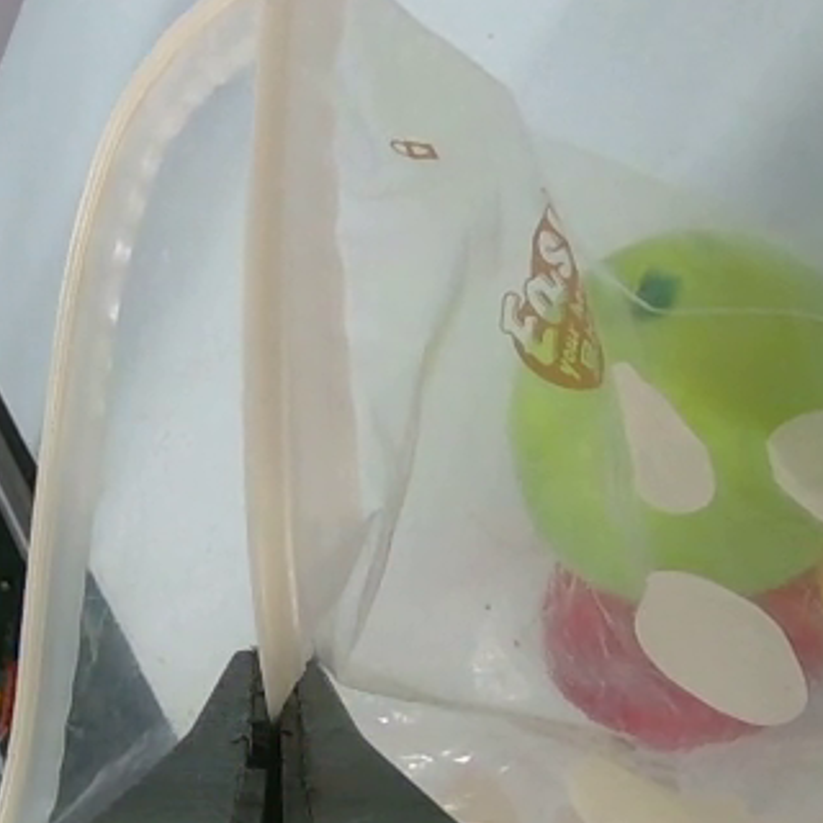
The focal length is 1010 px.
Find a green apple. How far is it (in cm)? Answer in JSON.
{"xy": [729, 343], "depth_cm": 30.0}
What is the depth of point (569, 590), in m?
0.315
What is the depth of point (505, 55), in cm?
36.5
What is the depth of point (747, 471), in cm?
29.2
